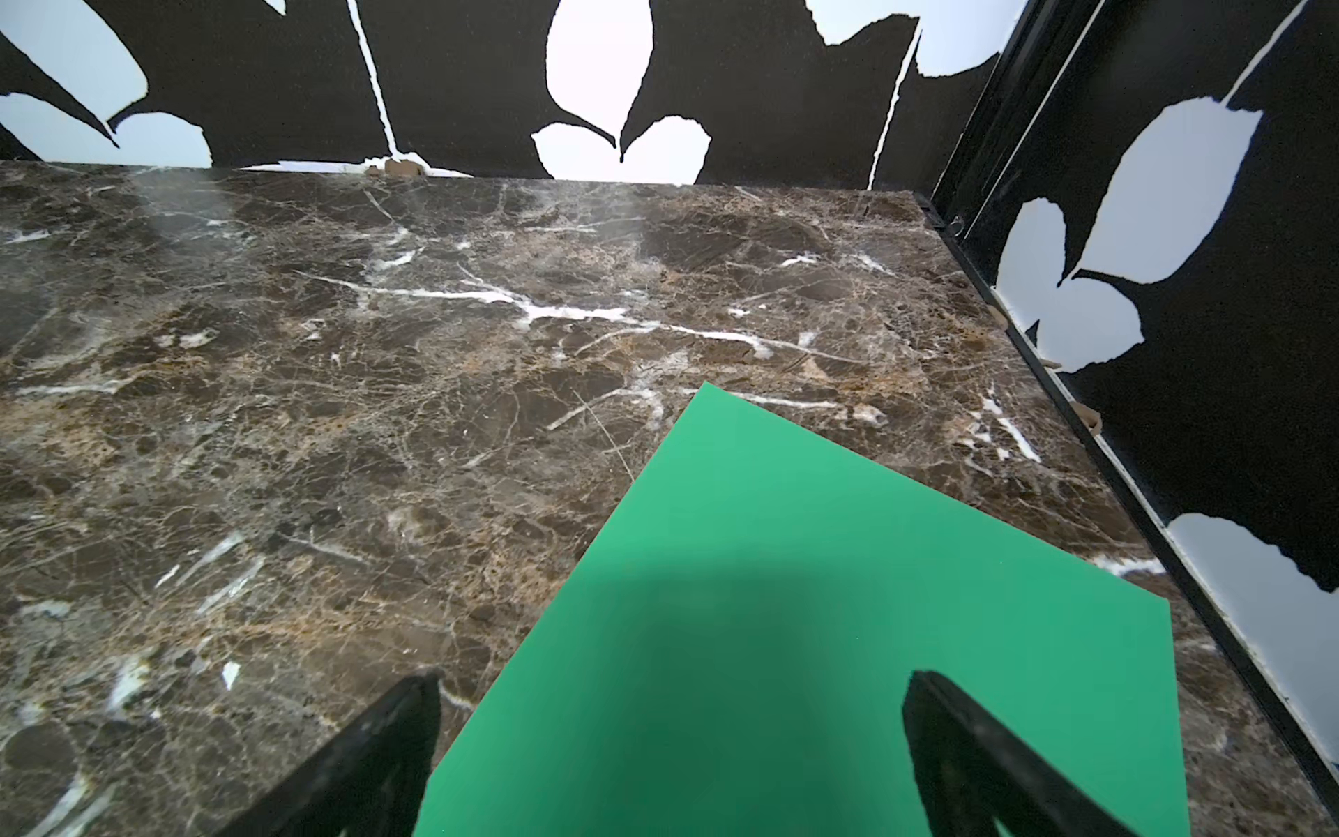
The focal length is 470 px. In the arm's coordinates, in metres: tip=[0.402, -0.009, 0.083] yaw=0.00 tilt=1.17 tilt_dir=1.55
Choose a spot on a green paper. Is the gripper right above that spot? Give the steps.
Green paper: pixel (694, 699)
Spot straight below the gripper: (648, 754)
Offset right in the image ≈ 0.015 m
Offset up in the image ≈ 0.015 m
Image right, in the arm's axes = (cos(yaw), sin(yaw)) = (cos(0.00), sin(0.00)) = (1.000, 0.000)
Image up, in the arm's axes = (-sin(yaw), cos(yaw)) = (0.000, 1.000)
Move = offset right × image right + offset up × image up = 0.015 × (1.000, 0.000) + 0.015 × (0.000, 1.000) = (0.015, 0.015) m
Goal = tip + move = (0.402, -0.009) + (0.015, 0.015) = (0.417, 0.006) m
Distance to move = √(0.015² + 0.015²) = 0.021 m
Lined up (within 0.02 m)? 0.021 ≥ 0.02, so no
